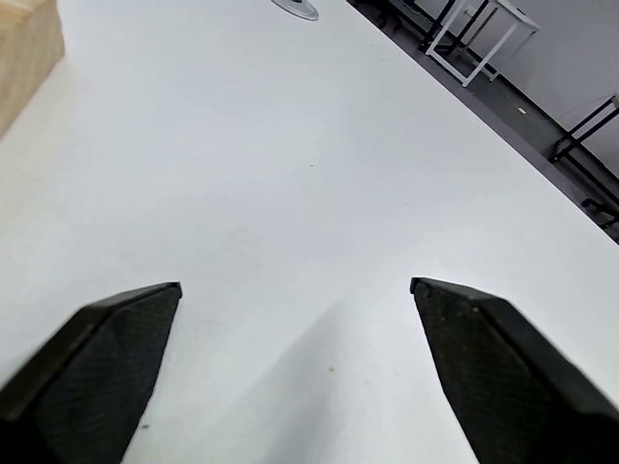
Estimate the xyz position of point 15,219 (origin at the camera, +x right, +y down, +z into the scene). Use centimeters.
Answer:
(-9.8, -1.1, 9.8)

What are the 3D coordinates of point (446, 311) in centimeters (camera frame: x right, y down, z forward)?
(3.8, 1.6, 8.0)

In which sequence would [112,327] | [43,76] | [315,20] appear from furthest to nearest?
1. [315,20]
2. [43,76]
3. [112,327]

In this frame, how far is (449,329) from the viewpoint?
0.078m

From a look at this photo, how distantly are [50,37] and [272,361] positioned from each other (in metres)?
0.167

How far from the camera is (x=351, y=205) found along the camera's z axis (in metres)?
0.166

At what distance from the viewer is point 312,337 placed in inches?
4.55

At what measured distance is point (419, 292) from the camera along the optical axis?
9.6 centimetres

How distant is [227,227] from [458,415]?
103 millimetres

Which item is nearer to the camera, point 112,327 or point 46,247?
point 112,327

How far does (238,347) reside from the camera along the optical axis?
0.103m

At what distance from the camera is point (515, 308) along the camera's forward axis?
0.212 ft

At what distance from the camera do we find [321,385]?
0.351ft

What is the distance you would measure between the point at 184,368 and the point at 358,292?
0.255ft

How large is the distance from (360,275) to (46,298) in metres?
0.118

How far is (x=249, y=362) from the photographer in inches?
4.00

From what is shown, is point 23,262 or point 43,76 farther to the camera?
point 43,76

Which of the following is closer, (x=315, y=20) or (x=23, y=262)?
(x=23, y=262)

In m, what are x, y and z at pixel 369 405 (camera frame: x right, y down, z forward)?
(0.024, 0.057, 0.110)

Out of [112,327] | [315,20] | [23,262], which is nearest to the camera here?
[112,327]

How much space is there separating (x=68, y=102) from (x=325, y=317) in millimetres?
144

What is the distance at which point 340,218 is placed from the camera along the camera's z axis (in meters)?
0.157

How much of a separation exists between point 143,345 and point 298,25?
308 mm
